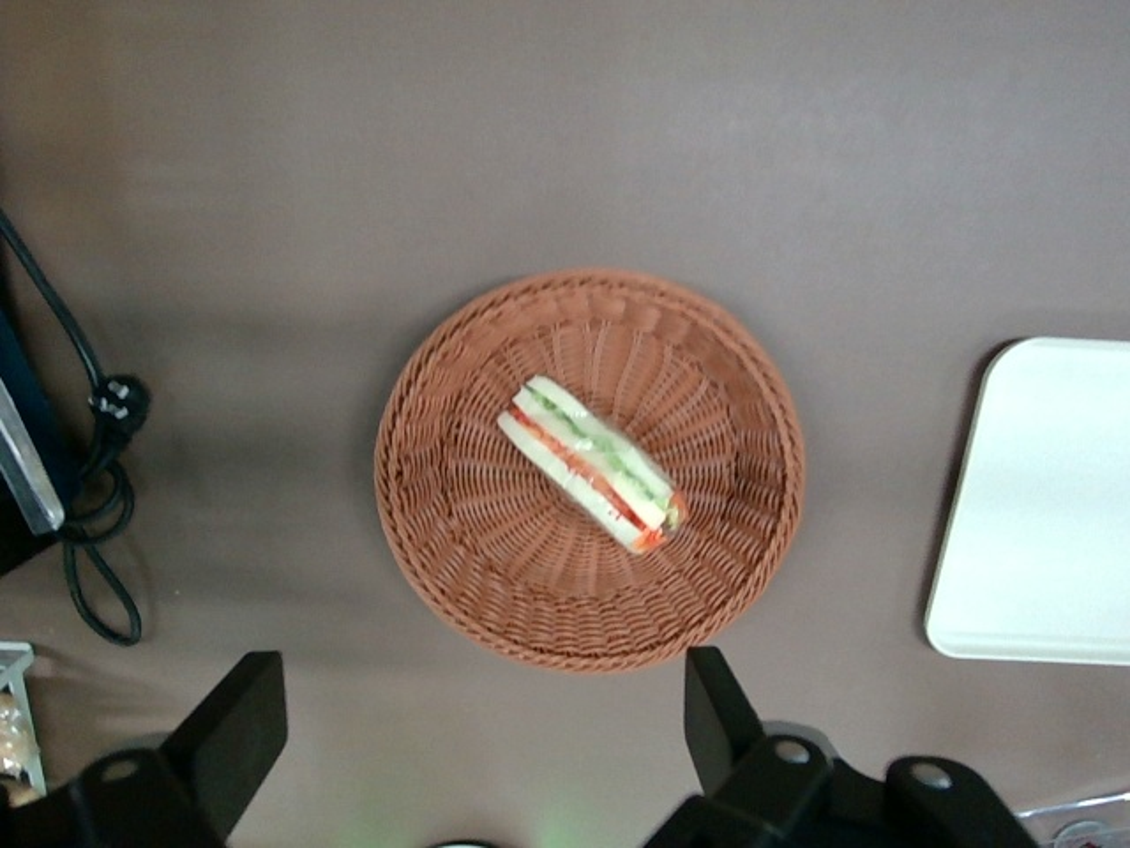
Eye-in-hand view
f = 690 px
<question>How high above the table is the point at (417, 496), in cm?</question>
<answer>3.9</answer>
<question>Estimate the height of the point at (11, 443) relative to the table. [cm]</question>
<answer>10.3</answer>
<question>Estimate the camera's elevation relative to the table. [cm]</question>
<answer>49.2</answer>
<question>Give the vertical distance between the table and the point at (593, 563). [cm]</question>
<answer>1.6</answer>
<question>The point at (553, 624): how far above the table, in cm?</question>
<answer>3.4</answer>
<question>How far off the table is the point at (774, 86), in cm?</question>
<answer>0.0</answer>
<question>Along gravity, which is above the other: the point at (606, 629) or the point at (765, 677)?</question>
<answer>point at (606, 629)</answer>
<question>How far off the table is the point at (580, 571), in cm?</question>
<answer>1.6</answer>
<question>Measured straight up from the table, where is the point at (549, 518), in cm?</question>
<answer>1.6</answer>
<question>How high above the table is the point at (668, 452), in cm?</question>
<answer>1.6</answer>
